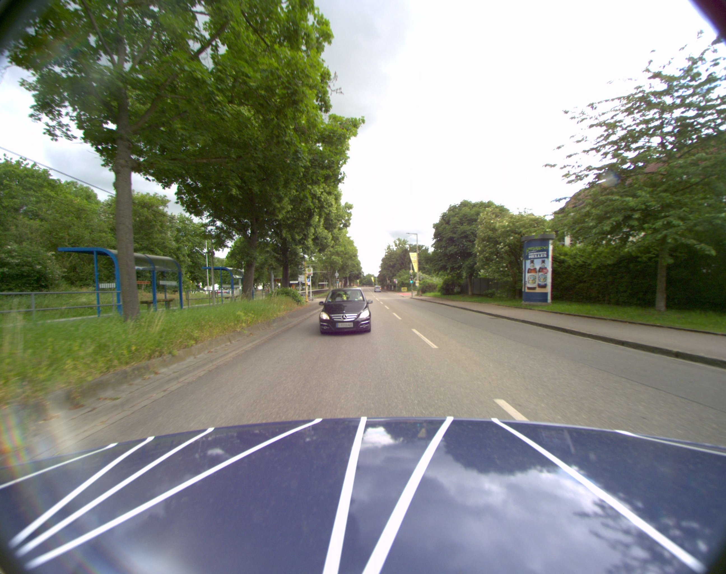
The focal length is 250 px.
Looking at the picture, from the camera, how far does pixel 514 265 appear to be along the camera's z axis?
20256 millimetres

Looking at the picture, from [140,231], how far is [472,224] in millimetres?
30688

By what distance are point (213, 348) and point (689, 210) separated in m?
14.2

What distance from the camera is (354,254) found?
43.6 m

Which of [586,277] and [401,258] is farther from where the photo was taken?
[401,258]

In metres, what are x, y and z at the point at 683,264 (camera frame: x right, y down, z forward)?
(12.41, -0.97, 9.93)

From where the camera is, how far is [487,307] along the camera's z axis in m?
17.3

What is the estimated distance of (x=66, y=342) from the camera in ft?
14.0

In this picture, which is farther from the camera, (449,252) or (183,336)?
(449,252)

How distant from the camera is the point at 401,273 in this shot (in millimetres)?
74558

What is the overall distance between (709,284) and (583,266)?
5.22m

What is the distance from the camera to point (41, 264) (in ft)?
53.0

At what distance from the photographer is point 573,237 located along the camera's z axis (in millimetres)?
10069

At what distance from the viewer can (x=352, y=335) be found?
8721 millimetres

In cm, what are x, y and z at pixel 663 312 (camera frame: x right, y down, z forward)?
(1059, 80, 904)

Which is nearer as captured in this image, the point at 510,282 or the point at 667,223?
the point at 667,223

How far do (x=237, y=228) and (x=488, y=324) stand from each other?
12474mm

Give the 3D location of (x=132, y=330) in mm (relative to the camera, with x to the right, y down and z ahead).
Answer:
(-5369, 936, 5909)

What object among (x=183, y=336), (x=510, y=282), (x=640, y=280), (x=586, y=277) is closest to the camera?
(x=183, y=336)

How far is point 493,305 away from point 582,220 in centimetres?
854

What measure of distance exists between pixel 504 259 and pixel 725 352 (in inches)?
493

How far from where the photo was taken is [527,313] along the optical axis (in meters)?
13.4

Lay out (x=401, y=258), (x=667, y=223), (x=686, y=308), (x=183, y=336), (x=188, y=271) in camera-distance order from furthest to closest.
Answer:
(x=401, y=258) → (x=188, y=271) → (x=686, y=308) → (x=667, y=223) → (x=183, y=336)
